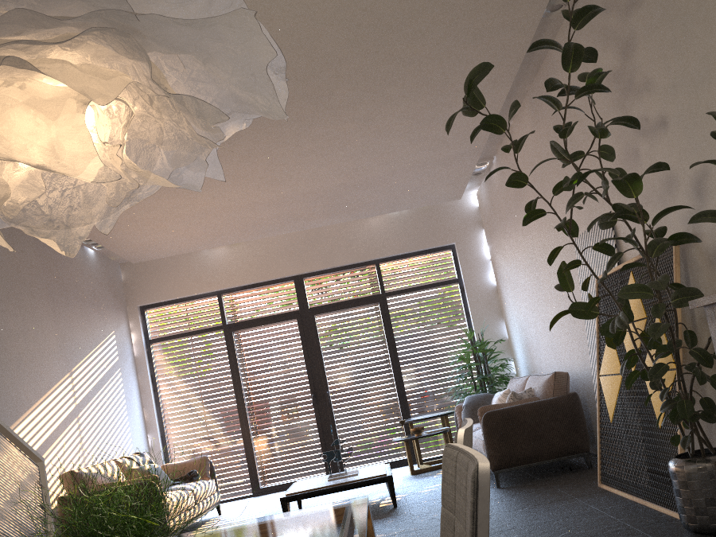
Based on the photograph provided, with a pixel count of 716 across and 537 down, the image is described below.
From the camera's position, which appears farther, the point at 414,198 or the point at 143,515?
the point at 414,198

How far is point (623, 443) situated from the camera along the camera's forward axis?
5.32 metres

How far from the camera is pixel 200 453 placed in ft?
31.8

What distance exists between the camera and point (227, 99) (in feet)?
5.51

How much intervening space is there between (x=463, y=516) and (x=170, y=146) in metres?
1.20

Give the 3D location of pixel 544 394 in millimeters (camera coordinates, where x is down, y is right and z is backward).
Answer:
(1172, 1741, -6473)

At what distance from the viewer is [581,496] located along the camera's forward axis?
509cm

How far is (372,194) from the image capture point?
28.4ft

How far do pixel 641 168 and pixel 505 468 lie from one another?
2972 mm

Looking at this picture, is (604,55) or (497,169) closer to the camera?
(497,169)

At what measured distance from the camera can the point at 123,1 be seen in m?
1.27

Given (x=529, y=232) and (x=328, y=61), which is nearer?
(x=328, y=61)

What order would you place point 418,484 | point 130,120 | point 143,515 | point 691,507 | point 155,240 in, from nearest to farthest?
1. point 143,515
2. point 130,120
3. point 691,507
4. point 418,484
5. point 155,240

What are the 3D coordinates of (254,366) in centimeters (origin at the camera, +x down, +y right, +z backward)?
(138, -145, -990)

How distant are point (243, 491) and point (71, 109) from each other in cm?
891

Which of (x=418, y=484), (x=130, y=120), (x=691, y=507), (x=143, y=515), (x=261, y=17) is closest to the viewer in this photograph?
(x=143, y=515)

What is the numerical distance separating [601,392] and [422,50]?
294 cm

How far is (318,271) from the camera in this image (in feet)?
33.0

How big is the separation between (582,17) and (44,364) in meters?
5.82

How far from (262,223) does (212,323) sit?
1905 mm

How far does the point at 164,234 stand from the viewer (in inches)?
338

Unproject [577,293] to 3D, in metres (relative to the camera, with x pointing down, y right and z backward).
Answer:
(0.23, 1.99, -6.36)

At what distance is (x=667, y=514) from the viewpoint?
4041 millimetres
